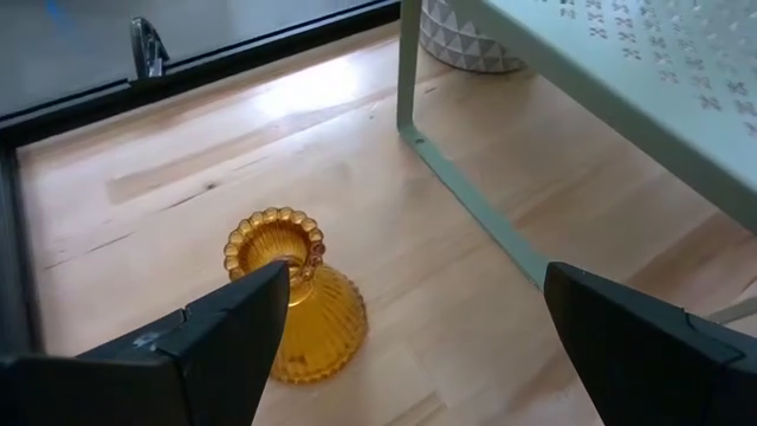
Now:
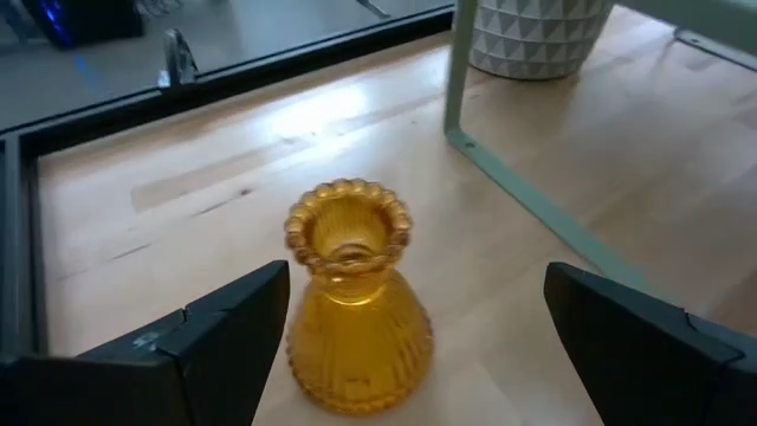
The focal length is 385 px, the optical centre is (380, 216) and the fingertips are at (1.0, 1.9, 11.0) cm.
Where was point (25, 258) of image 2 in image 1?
[13, 249]
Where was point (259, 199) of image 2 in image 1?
[224, 193]
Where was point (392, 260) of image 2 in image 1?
[314, 268]
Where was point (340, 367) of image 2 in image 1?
[281, 350]
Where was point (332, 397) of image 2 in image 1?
[279, 371]
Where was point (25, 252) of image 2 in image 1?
[12, 243]
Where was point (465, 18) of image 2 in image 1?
[409, 17]
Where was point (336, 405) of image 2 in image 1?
[282, 378]
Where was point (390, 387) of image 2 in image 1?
[323, 365]
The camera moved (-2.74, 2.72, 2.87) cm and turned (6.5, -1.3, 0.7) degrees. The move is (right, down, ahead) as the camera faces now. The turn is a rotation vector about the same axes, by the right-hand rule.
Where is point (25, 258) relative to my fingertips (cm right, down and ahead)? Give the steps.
Same point in image 1: (13, 249)
Lens distortion: small
Without the rotation = (13, 249) rotated by (-6.5, 1.3, -0.7) degrees = (24, 297)
Disparity in y = 297 − 258 = 39 px
Pixels from centre = 297 − 216 = 81 px
Depth = (focal length × move down − pixels from centre × move ahead) ÷ disparity = (385 × 2.72 − 81 × 2.87) ÷ 39 = (1047.2 − 232.47) ÷ 39 = 814.73 ÷ 39 = 20.9 cm
Right of the camera ≈ -19.6 cm
Down from the camera ≈ 2.3 cm
From the fingertips = (right, down, depth) − fingertips = (-19.6, 2.3, 20.9) − (1.0, 1.9, 11.0) = (-20.6, 0.4, 9.9) cm
Between the fingers? no
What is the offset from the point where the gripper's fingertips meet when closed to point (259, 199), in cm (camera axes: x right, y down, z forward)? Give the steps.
Same point in image 1: (224, 193)
Lens distortion: small
Without the rotation = (224, 193) rotated by (-6.5, 1.3, -0.7) degrees = (234, 239)
Disparity in y = 239 − 199 = 40 px
Pixels from centre = 239 − 216 = 23 px
Depth = (focal length × move down − pixels from centre × move ahead) ÷ disparity = (385 × 2.72 − 23 × 2.87) ÷ 40 = (1047.2 − 66.01) ÷ 40 = 981.19 ÷ 40 = 24.5 cm
Right of the camera = (x − centre x) × depth ÷ focal length = (259 − 380) × 24.5 ÷ 385 = -7.7 cm
Down from the camera = (y − centre y) × depth ÷ focal length = (199 − 216) × 24.5 ÷ 385 = -1.1 cm
From the fingertips = (right, down, depth) − fingertips = (-7.7, -1.1, 24.5) − (1.0, 1.9, 11.0) = (-8.7, -3.0, 13.5) cm
Between the fingers? no
